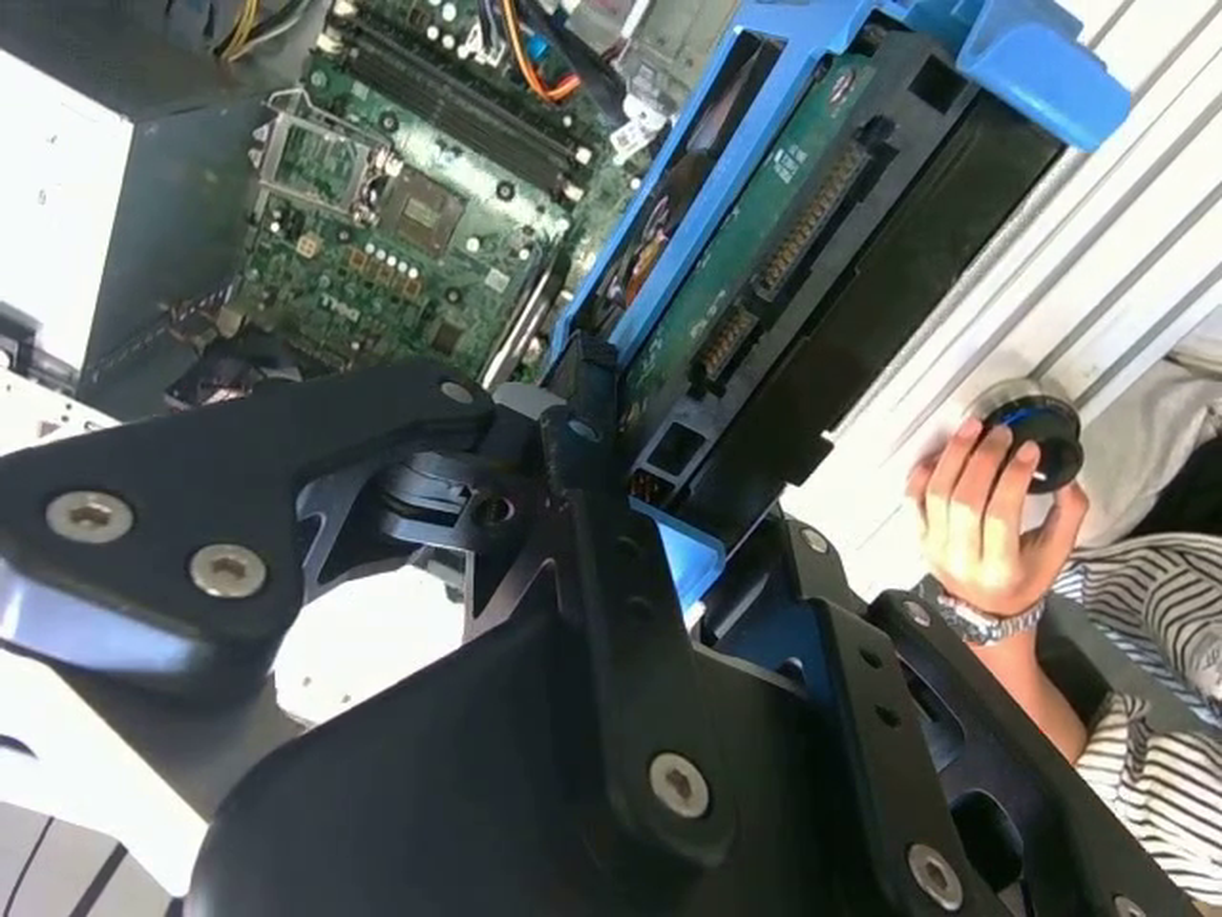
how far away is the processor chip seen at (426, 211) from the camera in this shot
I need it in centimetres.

45.6 centimetres

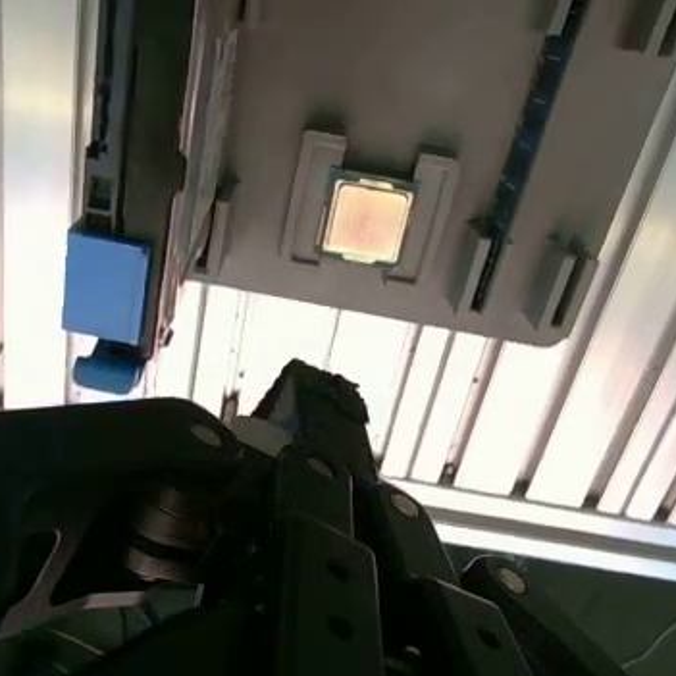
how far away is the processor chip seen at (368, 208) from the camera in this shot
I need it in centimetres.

31.5 centimetres

